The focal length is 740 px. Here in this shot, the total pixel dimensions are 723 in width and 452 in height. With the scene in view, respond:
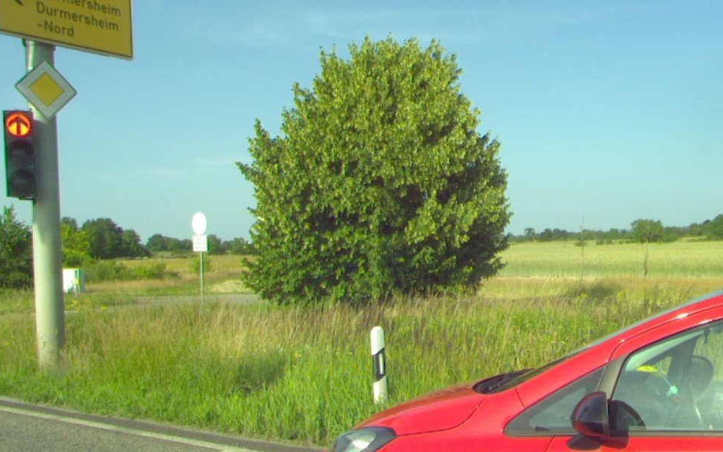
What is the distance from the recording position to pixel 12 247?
105 ft

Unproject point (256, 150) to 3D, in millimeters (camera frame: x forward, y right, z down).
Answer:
(18591, -2531, -1777)

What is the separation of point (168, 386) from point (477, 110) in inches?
466

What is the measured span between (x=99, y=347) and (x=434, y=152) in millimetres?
9574

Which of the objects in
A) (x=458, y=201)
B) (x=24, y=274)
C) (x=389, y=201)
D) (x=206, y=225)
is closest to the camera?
(x=389, y=201)

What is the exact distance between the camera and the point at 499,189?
1796cm

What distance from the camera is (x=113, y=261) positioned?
71.2 meters

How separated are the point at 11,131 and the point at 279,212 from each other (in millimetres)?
7617

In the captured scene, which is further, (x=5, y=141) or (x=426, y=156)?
(x=426, y=156)

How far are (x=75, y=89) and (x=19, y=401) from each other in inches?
173

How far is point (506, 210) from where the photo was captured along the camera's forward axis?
20.7m

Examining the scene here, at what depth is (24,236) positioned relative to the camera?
32.1 meters

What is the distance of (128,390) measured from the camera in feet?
28.4

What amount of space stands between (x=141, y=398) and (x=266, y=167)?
35.0 ft

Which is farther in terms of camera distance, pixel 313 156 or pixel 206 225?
pixel 206 225

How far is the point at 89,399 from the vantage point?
828 cm

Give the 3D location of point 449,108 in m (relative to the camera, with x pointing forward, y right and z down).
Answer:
(18.47, 2.24, -2.83)

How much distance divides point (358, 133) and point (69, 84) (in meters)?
8.08

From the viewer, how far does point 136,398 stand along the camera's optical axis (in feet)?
26.8

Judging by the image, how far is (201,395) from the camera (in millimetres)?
8311

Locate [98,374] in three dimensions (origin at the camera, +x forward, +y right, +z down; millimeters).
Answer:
(9453, -3238, 1786)

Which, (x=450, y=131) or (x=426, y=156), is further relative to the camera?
(x=450, y=131)

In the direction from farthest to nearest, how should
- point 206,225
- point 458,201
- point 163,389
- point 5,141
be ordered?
point 206,225 → point 458,201 → point 5,141 → point 163,389
